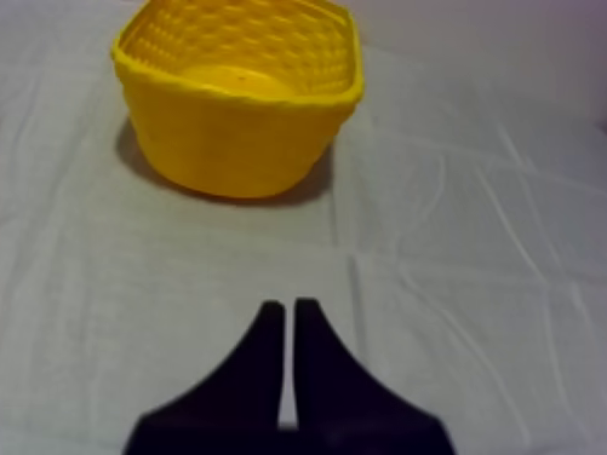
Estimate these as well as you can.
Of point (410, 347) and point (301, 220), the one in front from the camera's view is point (410, 347).
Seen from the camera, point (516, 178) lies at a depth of 487mm.
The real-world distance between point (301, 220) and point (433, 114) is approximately 260mm.
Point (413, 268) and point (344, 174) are 106mm apart.
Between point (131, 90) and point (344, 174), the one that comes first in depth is point (131, 90).
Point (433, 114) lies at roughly 526mm from the camera.
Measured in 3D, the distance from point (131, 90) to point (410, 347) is 252mm.
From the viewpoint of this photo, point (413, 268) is 356mm away.
